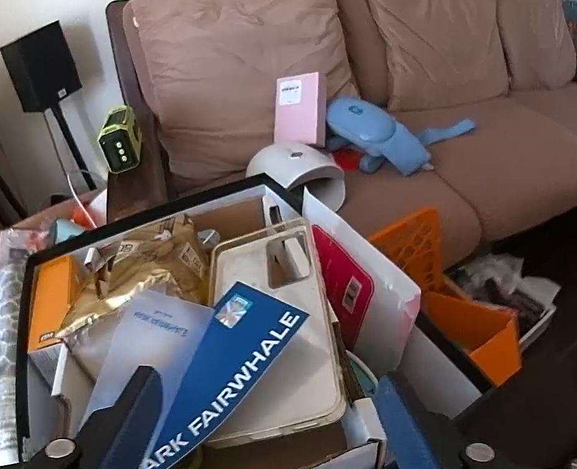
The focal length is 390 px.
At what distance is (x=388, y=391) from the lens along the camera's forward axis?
100 mm

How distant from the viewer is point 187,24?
830 mm

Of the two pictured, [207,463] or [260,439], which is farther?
[207,463]

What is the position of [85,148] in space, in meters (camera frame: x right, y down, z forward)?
(-0.657, -0.294, 1.115)

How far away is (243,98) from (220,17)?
23.5 centimetres

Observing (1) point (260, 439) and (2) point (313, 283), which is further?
(2) point (313, 283)

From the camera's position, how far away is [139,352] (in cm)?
19.2

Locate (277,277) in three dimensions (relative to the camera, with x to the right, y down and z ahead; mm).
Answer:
(-7, 29, 260)

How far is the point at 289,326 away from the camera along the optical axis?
19.3 centimetres

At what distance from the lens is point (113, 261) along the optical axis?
0.861 ft

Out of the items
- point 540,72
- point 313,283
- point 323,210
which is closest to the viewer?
point 313,283

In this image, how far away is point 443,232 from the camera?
72.7 centimetres

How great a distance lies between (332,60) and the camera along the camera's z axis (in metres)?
0.946

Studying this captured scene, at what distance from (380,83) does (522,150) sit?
1.520 ft

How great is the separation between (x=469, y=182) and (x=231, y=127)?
0.557m

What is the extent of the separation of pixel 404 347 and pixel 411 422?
0.617ft

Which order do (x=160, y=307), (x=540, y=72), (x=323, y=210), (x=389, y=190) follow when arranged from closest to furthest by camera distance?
(x=160, y=307)
(x=323, y=210)
(x=389, y=190)
(x=540, y=72)

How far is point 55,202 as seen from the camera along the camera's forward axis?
3.497 feet

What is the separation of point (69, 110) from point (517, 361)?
4.324 ft

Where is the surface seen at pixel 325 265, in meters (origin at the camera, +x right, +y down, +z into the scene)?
(0.030, 0.025, 0.320)

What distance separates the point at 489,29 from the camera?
3.536ft

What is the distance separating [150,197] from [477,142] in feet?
2.614

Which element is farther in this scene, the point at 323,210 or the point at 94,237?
the point at 94,237
